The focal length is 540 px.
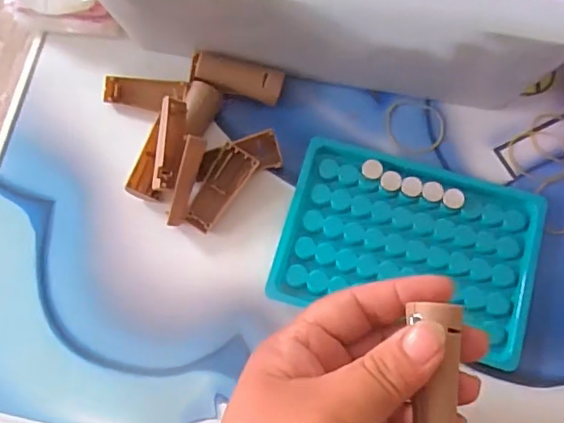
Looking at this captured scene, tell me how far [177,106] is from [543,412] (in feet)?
0.81

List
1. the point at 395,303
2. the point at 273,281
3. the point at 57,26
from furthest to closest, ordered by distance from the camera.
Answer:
the point at 57,26 → the point at 273,281 → the point at 395,303

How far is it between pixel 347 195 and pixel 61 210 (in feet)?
0.53

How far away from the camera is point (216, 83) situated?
0.31 meters

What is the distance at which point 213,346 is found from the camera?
28.1cm

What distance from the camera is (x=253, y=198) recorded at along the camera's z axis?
11.82 inches

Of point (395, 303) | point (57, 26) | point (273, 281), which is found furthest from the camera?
point (57, 26)

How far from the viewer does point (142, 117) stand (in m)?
0.32

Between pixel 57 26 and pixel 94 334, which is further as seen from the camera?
pixel 57 26

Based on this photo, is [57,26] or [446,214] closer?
[446,214]

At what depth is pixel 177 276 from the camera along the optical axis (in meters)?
0.29

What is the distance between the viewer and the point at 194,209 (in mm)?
291

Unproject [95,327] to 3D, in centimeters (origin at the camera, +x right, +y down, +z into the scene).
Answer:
(-10.0, 6.2, 28.6)

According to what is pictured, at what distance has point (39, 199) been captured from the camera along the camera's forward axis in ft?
0.99

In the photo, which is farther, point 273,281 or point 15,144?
point 15,144

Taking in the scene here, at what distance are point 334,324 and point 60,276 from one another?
0.523 ft

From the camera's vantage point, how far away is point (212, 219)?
0.29m

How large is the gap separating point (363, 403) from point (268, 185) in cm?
14.4

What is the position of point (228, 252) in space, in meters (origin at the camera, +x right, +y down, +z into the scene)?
(-0.029, 0.022, 0.293)

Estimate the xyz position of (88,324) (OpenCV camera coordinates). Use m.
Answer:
(-0.104, 0.060, 0.287)

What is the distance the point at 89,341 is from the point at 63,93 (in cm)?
14.8

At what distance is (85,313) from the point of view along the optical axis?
28.8 centimetres

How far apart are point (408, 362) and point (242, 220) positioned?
0.13 meters
